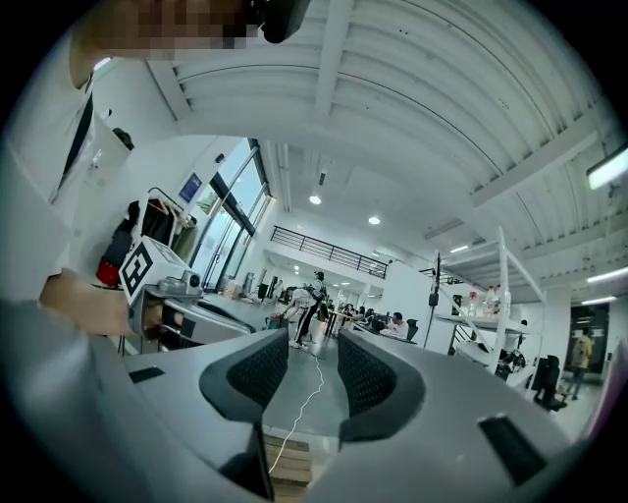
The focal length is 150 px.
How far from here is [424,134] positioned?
1.037 meters

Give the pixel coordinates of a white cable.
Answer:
(312, 395)
